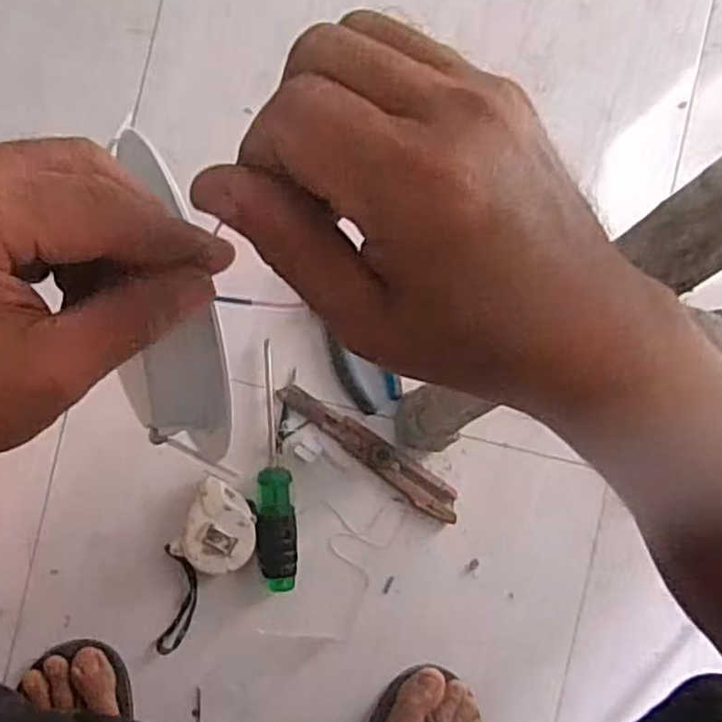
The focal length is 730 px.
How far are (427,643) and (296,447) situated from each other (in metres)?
0.22

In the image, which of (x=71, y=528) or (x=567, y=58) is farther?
(x=567, y=58)

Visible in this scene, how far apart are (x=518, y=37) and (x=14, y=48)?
45.4cm

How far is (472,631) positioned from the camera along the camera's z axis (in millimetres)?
668

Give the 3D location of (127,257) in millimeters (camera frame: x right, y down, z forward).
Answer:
(-70, -30, 218)

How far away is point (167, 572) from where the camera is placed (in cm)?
60.9

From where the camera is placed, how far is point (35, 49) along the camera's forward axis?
64.9cm

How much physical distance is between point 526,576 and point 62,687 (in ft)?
1.39

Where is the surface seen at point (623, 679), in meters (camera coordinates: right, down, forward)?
(0.243, 0.297, 0.675)

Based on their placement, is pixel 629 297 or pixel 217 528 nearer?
pixel 629 297

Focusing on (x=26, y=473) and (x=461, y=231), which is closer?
(x=461, y=231)

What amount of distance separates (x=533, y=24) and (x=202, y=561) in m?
0.58

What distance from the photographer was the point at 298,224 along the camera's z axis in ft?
0.68

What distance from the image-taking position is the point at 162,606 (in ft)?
1.98

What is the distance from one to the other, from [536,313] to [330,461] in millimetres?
461

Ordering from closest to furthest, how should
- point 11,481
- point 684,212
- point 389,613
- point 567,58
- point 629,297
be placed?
point 629,297, point 684,212, point 11,481, point 389,613, point 567,58

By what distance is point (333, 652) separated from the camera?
0.63 m

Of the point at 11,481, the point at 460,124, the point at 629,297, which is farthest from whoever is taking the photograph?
the point at 11,481

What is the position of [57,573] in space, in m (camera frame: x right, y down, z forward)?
(-0.261, 0.182, 0.585)

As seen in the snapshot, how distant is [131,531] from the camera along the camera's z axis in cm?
60.9

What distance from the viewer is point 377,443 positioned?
65.9 centimetres

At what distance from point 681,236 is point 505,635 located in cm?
42.9

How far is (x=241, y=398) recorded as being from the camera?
0.64m
